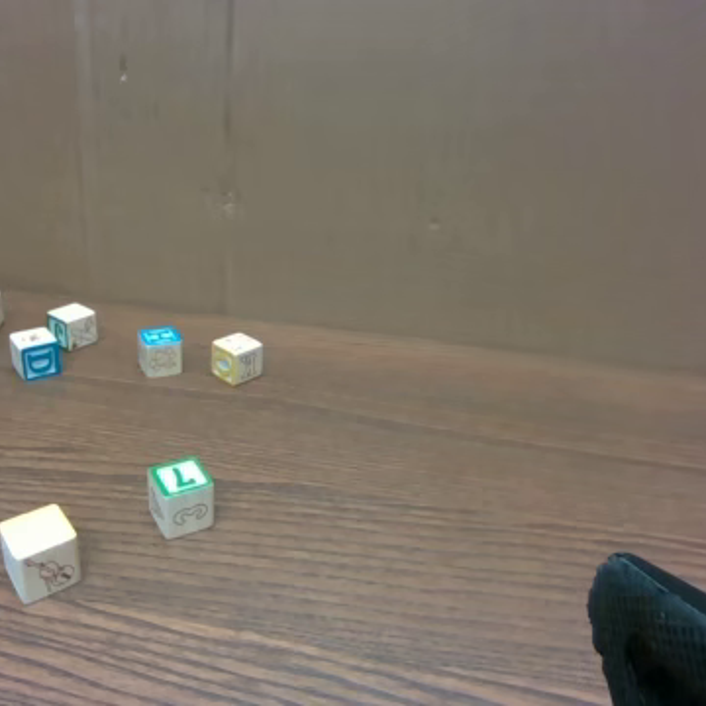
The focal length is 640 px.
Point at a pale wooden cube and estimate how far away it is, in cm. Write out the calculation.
Pixel: (236, 350)
Edge pixels: (237, 334), (237, 385)
Span in pixels = 385 − 334 = 51 px
True span ≈ 4.2 cm
Depth = focal length × true span / span in pixels = 640 × 4.2 / 51 = 52.7 cm
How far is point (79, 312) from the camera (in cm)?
55.5
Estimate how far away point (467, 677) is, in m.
0.29
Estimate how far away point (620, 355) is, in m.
0.59
